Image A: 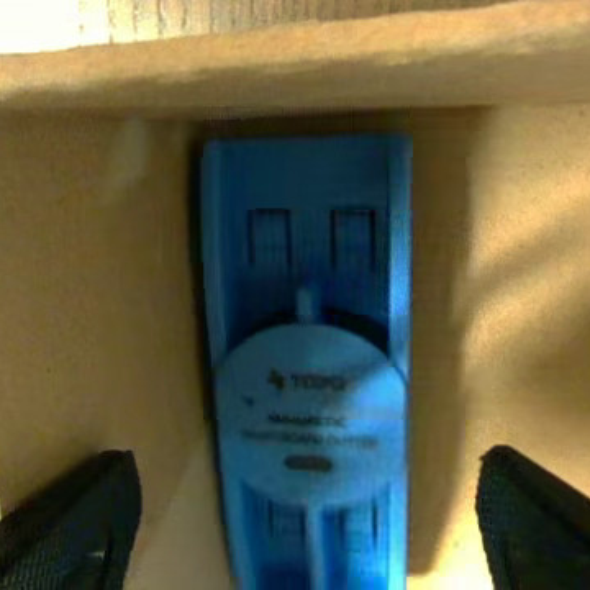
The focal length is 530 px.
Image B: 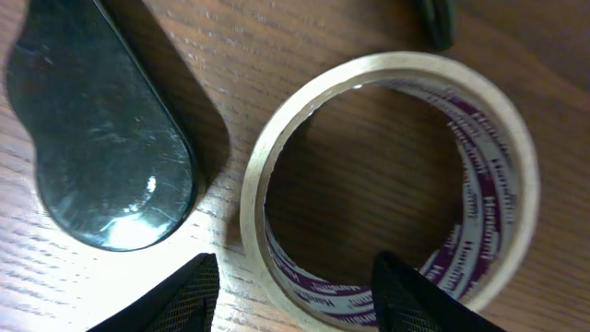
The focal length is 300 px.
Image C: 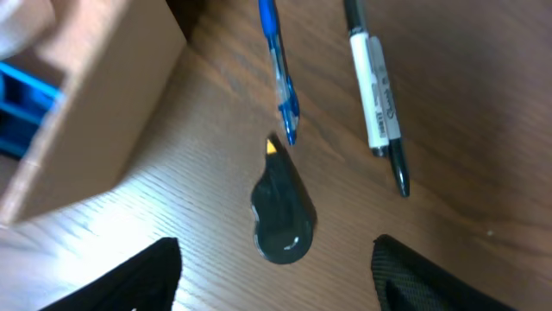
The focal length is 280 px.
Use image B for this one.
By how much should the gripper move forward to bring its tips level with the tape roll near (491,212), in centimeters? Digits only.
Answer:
1.4
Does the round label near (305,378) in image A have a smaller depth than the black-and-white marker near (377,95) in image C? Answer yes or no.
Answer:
yes
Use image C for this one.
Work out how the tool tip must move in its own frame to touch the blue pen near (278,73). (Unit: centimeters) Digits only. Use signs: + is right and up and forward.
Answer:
+0.3, +3.6, +16.4
